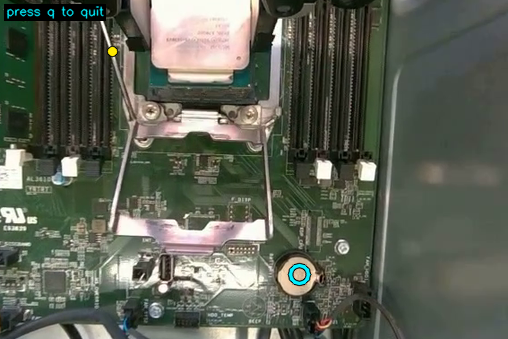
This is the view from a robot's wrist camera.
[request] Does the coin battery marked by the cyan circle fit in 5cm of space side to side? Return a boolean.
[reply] true
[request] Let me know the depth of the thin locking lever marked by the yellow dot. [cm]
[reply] 16.9cm
